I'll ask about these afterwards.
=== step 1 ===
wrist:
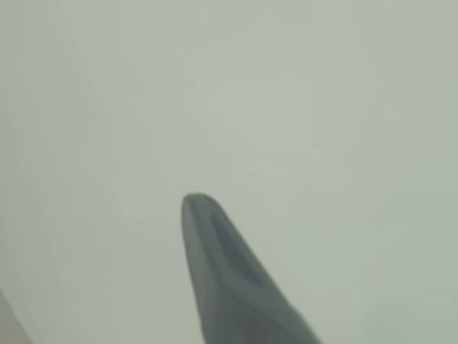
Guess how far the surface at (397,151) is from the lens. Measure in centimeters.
75.8 cm
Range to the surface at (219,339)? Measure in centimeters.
8.6 cm
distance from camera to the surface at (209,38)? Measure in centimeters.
59.9 cm
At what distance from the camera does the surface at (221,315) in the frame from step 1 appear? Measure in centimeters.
8.5 cm
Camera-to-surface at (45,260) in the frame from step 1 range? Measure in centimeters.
70.4 cm
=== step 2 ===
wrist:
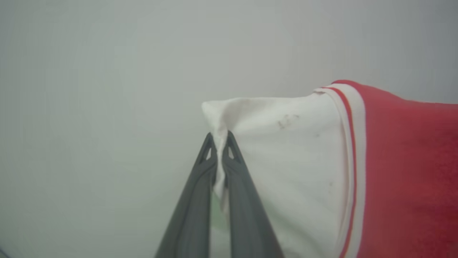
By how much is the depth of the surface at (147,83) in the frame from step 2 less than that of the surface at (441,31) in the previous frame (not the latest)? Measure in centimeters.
34.5 cm
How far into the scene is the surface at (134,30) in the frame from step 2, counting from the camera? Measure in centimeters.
31.2 cm
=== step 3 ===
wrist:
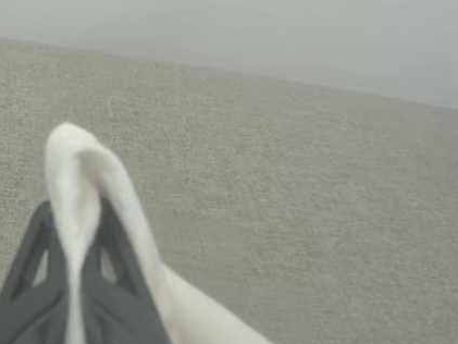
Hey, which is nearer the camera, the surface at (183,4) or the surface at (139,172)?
the surface at (139,172)
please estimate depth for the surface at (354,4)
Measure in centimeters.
58.3 cm
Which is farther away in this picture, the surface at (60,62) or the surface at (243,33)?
the surface at (243,33)
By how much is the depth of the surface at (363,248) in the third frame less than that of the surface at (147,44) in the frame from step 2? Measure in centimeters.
4.3 cm
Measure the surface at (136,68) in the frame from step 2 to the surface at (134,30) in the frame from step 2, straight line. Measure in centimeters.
6.8 cm
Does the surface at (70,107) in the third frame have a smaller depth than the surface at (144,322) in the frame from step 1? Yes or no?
yes
